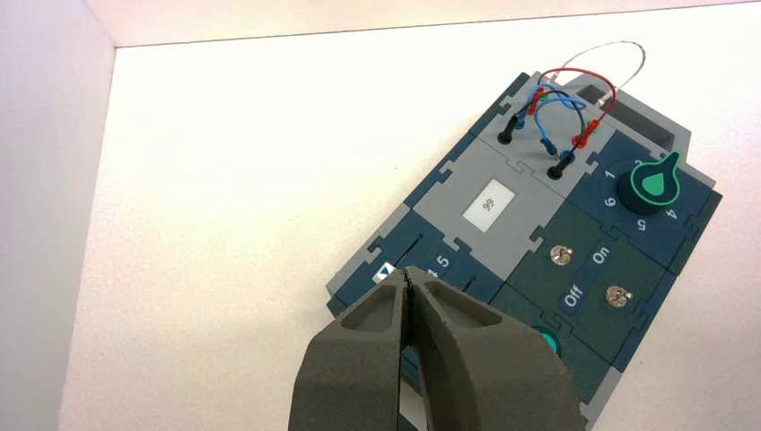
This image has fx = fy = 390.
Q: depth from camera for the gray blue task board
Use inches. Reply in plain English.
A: Judging by eye, the gray blue task board is 13.1in from the camera.
